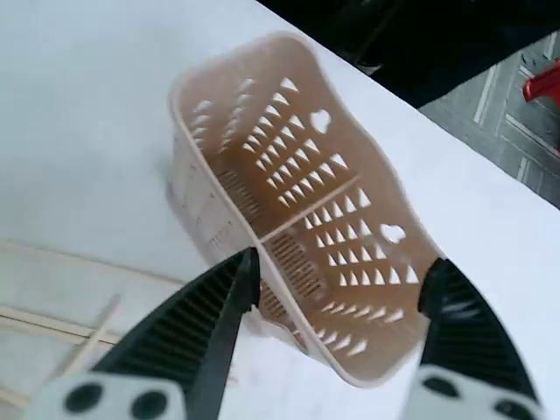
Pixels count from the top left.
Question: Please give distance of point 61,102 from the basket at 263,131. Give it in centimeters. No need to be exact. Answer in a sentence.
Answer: Taking depth into account, point 61,102 and the basket at 263,131 are 16 centimeters apart.

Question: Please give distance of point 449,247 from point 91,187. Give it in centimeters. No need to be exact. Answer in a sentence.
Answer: Taking depth into account, point 449,247 and point 91,187 are 31 centimeters apart.

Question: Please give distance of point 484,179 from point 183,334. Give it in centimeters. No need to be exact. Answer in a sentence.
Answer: Taking depth into account, point 484,179 and point 183,334 are 39 centimeters apart.

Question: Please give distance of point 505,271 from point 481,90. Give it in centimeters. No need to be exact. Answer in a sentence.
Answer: Taking depth into account, point 505,271 and point 481,90 are 124 centimeters apart.

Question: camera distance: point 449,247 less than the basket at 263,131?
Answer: nope

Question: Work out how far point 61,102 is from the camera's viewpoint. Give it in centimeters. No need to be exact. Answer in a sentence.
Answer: In this image, the depth of point 61,102 is roughly 30 centimeters.

